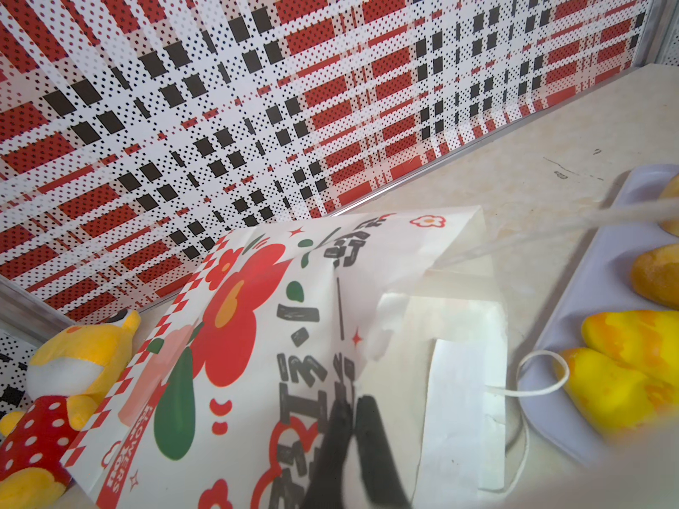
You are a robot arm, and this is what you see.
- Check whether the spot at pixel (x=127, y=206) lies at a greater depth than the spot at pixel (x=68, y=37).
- Yes.
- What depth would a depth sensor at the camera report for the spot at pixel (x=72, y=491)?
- ~31.2 cm.
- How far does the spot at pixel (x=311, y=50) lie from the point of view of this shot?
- ~40.1 cm.
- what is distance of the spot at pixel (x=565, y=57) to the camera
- ~53.6 cm.
